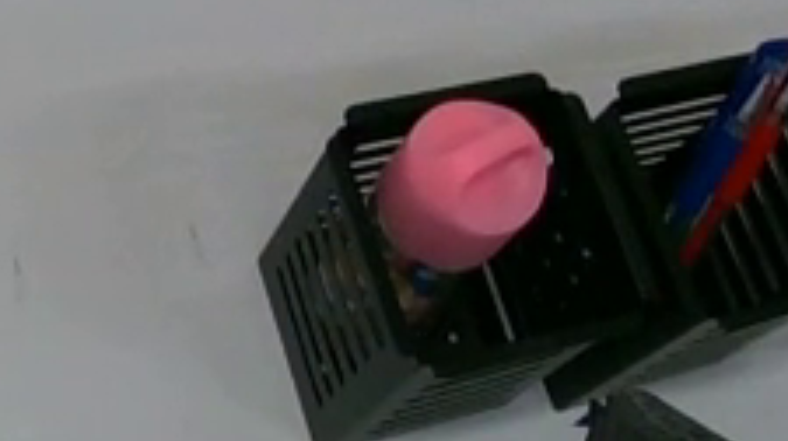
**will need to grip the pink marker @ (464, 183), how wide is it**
53 mm

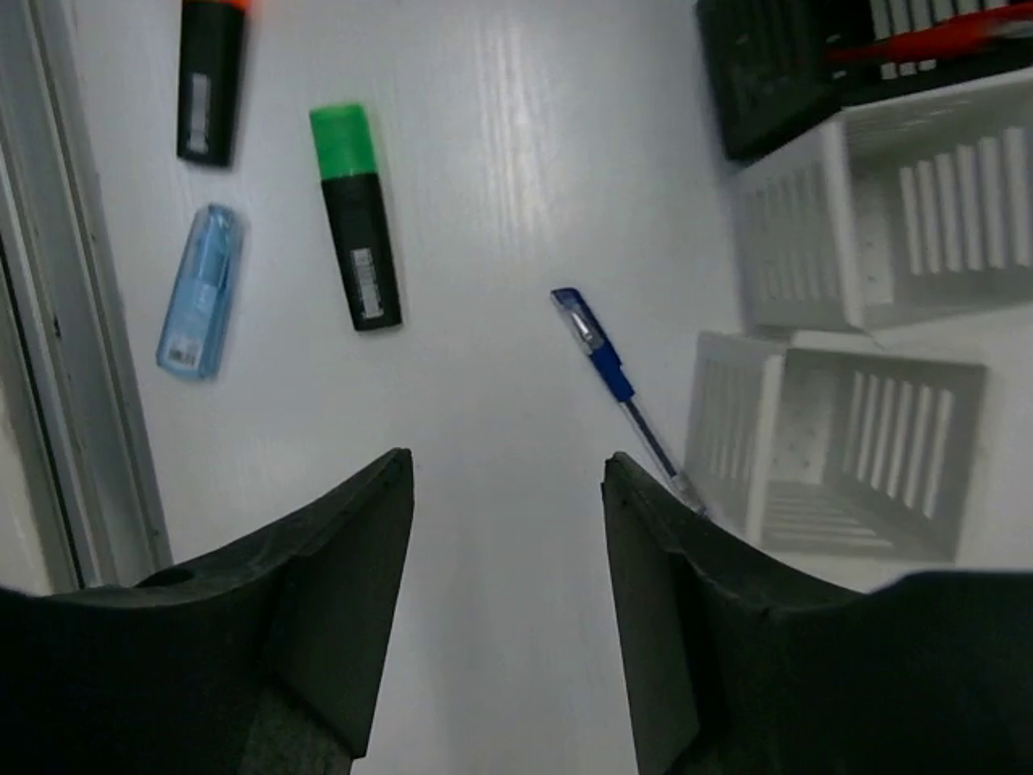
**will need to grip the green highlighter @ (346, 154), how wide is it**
26 mm

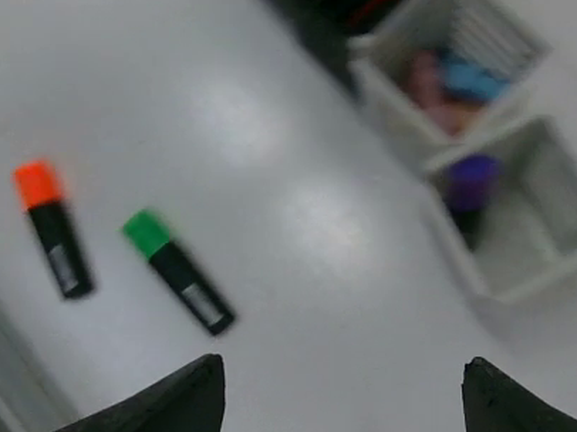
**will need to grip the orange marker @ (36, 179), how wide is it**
25 mm

